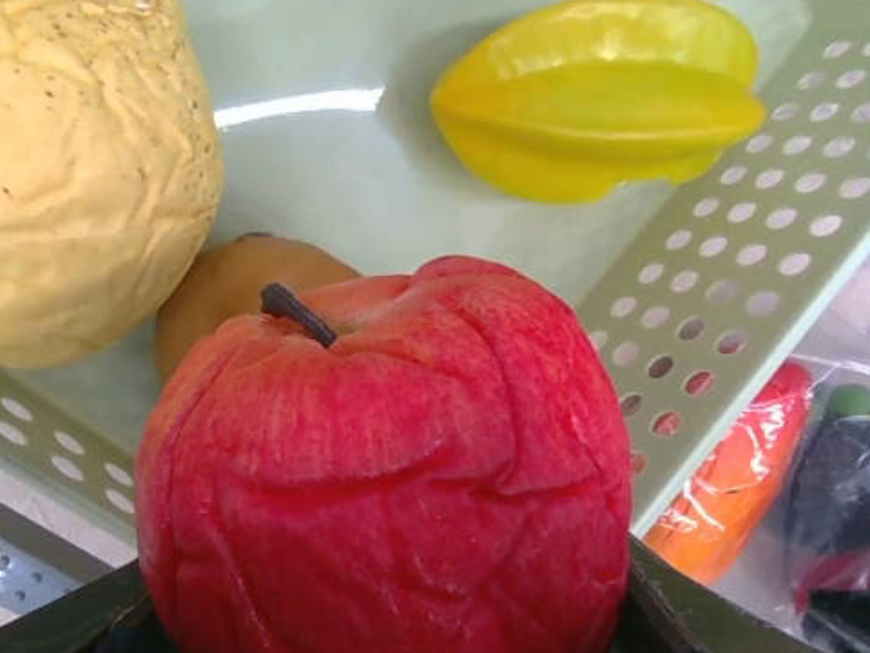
1. In a depth visualization where nearer surfaces are drawn brighter, which would appear darker, the red fruit near [385, 499] or the yellow starfruit?
the yellow starfruit
2. If pixel size alone were used to judge real size, would that method underestimate or overestimate the yellow starfruit relative to the red fruit near [385, 499]?
underestimate
3. If someone pokes the right side of the yellow starfruit from the camera's perspective, does it slide closer or farther with respect to the brown fruit near [261, 260]?
closer
4. If the robot turned its wrist camera as little as possible so that the yellow starfruit just slipped out of view, would it turn right or left?
left
